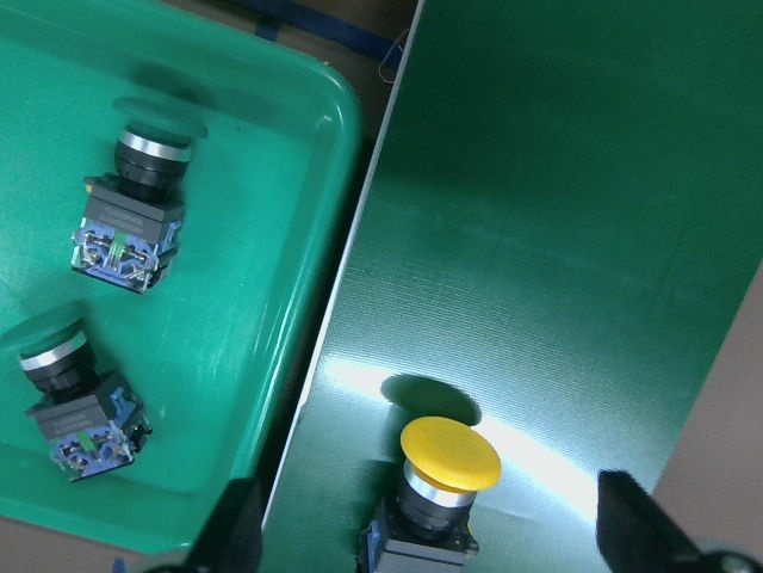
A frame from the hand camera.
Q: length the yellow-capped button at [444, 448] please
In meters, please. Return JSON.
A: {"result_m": 0.04}
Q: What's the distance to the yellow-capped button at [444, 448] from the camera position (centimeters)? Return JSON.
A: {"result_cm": 21}
